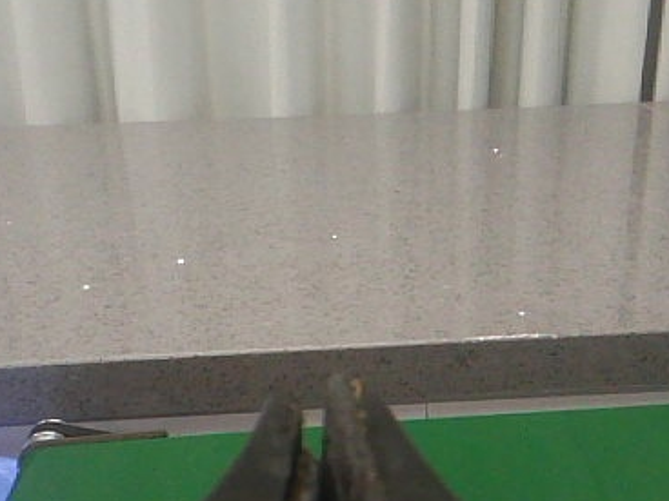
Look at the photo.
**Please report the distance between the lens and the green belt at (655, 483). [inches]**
about 17.6 in

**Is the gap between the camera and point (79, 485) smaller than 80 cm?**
yes

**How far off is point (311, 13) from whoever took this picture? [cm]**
about 114.0 cm

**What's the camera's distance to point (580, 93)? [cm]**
about 120.5 cm

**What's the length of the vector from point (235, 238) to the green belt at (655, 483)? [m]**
about 0.393 m

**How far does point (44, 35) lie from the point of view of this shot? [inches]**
about 43.9 in

